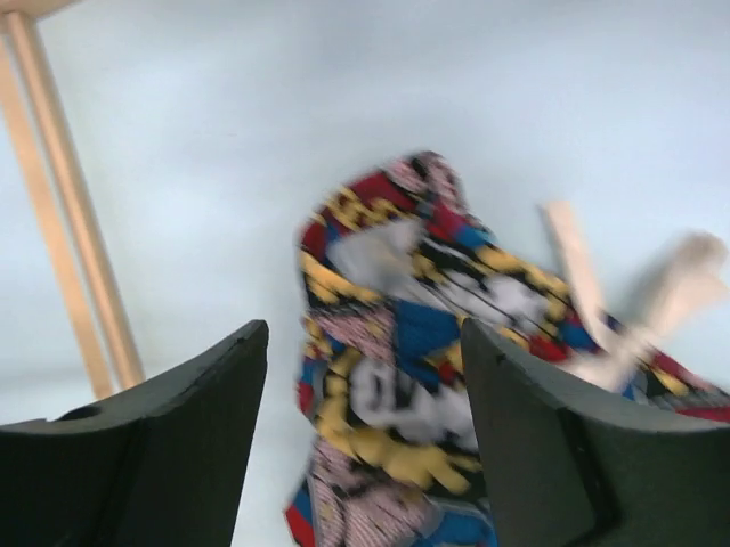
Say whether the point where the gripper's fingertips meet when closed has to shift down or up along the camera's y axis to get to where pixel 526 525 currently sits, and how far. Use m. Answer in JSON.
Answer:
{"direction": "down", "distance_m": 0.033}

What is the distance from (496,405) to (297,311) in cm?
22.1

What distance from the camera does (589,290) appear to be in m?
0.248

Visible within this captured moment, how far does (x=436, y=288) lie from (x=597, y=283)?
3.80 inches

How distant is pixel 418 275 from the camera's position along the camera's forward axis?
236 millimetres

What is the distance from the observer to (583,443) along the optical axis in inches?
2.53

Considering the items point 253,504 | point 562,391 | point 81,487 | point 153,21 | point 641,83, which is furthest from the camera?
point 253,504

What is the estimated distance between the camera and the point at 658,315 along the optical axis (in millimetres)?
234

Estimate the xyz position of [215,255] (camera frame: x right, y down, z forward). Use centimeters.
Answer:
(-10.9, -1.3, 32.2)

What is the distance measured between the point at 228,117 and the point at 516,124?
18.3 centimetres

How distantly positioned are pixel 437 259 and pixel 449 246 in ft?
0.035

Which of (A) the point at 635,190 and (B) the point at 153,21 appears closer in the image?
(A) the point at 635,190

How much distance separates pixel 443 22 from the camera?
244 mm

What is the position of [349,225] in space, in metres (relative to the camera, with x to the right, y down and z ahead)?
(-0.009, -0.030, 0.271)

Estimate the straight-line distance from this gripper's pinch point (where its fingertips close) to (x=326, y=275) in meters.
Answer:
0.086

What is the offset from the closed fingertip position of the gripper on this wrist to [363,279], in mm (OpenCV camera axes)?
(1, -14, 118)

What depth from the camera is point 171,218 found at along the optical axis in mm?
326

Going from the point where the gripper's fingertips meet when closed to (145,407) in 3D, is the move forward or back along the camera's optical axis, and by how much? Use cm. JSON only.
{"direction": "back", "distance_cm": 7.2}

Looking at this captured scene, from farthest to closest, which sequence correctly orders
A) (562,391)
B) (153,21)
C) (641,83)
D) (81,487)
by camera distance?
(153,21), (641,83), (562,391), (81,487)

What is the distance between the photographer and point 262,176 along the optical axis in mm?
297

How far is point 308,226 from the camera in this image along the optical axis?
0.830 feet

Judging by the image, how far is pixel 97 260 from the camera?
1.148ft

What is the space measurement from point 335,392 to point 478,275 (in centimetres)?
10.6

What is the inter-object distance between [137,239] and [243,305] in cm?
10.0

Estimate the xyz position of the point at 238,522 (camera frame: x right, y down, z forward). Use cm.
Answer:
(-10.7, 21.3, 37.4)

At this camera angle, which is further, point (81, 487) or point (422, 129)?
point (422, 129)

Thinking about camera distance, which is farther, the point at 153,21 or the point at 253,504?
the point at 253,504
